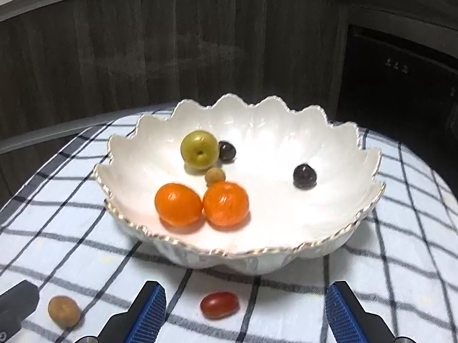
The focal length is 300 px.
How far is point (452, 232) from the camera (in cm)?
28.0
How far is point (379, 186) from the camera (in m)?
0.23
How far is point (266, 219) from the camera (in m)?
0.29
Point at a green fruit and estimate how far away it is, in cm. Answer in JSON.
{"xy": [199, 149], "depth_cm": 33.5}
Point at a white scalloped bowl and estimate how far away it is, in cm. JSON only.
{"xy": [293, 222], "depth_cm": 29.2}
